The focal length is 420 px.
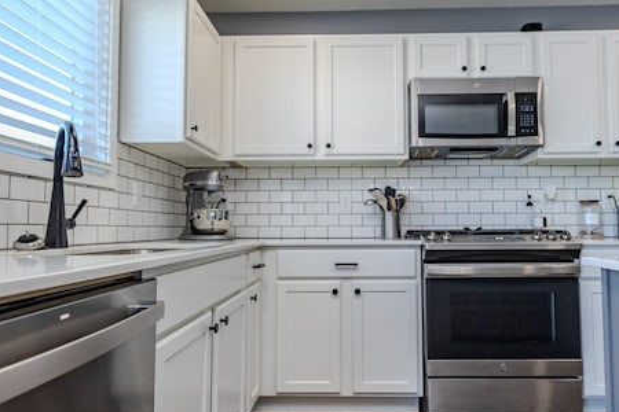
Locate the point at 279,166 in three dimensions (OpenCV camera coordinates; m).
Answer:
(-0.19, -0.26, 2.84)

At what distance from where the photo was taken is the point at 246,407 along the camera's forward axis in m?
1.98

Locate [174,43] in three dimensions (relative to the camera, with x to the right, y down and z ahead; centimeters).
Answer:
(-62, -76, 203)

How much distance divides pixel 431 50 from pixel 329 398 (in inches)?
82.0

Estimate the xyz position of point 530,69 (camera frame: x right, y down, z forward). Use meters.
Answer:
(1.33, -0.82, 2.46)

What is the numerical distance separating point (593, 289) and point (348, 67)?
6.02ft

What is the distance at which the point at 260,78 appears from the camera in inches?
102

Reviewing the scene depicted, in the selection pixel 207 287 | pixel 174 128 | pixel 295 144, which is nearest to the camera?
pixel 207 287

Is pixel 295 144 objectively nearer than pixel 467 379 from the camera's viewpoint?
No

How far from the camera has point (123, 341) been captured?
33.3 inches

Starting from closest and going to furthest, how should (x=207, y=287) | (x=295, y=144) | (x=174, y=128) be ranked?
(x=207, y=287), (x=174, y=128), (x=295, y=144)

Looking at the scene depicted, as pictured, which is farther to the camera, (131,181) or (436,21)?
(436,21)

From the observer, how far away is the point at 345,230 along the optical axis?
110 inches

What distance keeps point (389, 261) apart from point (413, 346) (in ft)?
1.50

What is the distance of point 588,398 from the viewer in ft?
6.92

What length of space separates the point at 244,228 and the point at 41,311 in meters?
2.16

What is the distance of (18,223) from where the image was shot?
143 centimetres

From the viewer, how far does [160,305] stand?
100cm

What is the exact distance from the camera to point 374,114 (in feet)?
8.32

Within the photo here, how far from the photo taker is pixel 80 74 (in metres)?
1.75

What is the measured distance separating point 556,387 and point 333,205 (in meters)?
1.61

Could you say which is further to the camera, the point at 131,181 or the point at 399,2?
the point at 399,2

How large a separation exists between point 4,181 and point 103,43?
2.73 feet
